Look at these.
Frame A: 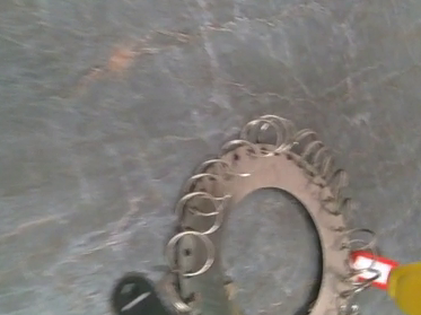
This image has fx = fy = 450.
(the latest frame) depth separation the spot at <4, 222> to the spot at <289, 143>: 4.7 inches
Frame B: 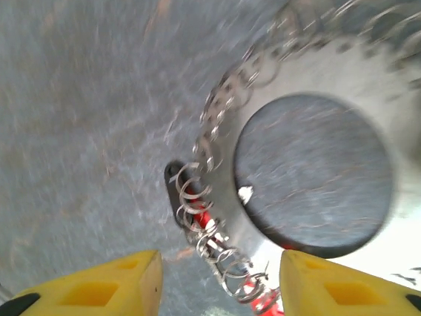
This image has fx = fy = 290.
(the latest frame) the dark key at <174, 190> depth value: 8.5 inches
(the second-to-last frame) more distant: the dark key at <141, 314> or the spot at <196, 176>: The spot at <196, 176>
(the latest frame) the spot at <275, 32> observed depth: 5.8 inches
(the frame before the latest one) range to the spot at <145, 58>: 9.3 inches
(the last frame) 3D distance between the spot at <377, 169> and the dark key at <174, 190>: 5.3 inches
